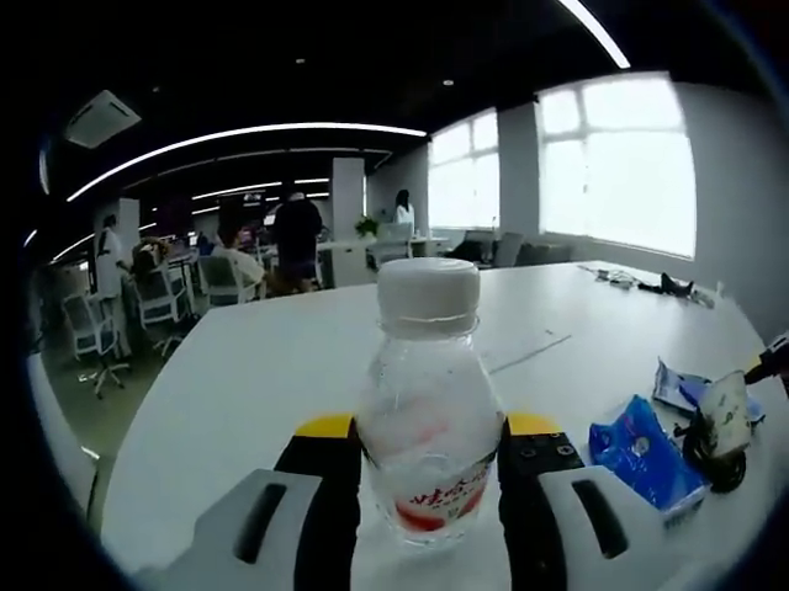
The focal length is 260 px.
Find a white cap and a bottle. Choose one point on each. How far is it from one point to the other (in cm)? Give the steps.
White cap: at (428, 296), depth ~ 7.2 cm
Bottle: at (428, 415), depth ~ 7.7 cm
Gap across the image ~ 3.7 cm
Depth gap = 7.7 - 7.2 = 0.5 cm
Total distance = sqrt(gap across the image**2 + depth gap**2) = sqrt(3.7**2 + 0.5**2) = 3.7 cm
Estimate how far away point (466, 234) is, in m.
2.934
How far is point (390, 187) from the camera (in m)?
5.491
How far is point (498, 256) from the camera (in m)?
2.205
